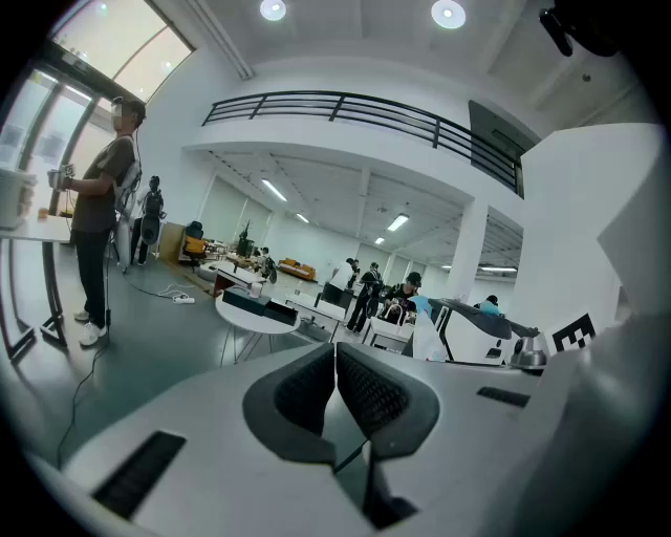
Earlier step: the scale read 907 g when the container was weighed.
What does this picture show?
It is a fisheye view past a gripper's dark textured jaws into a bright, white-walled workspace where several people are busy.
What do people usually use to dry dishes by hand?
A dish towel
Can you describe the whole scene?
A gripper with black textured fingers is in the foreground of a large white room with a curved balcony and black railing above. A person in a dark shirt stands at a table on the left, and more people are gathered around tables further back. Bright ceiling lights and large windows light the space.
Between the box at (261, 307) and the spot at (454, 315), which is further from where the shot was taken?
Probably the spot at (454, 315).
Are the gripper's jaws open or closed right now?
The jaws look closed or nearly closed, with their tips meeting.
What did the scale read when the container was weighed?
The scale read 907 g.
